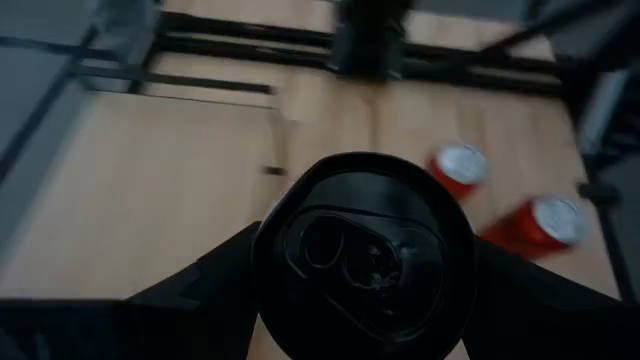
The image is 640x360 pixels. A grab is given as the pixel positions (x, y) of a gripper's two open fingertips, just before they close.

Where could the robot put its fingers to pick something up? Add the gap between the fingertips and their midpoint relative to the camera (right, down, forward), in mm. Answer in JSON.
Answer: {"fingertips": [[514, 196], [564, 263]], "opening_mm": 85, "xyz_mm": [241, 51, 357]}

